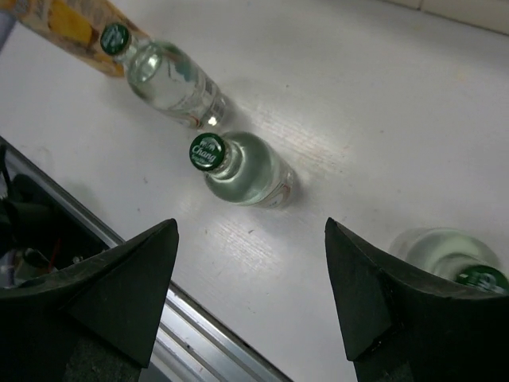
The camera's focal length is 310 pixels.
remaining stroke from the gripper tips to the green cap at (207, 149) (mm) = 74
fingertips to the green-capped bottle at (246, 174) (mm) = 95
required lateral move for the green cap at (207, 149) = left
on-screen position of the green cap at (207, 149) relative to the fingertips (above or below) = above
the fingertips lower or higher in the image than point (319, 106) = lower
